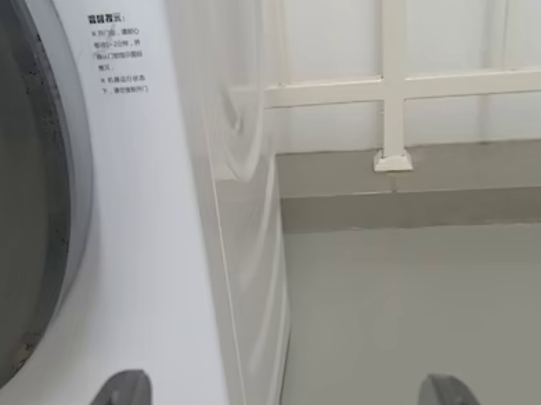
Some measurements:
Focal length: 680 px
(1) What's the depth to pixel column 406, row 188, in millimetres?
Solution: 1182 millimetres.
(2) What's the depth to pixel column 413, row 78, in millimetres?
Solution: 1189 millimetres.
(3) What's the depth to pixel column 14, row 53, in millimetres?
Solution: 379 millimetres.
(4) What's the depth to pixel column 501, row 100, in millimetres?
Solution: 1278 millimetres.
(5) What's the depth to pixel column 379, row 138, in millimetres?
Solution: 1273 millimetres.
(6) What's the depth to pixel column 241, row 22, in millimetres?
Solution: 604 millimetres.
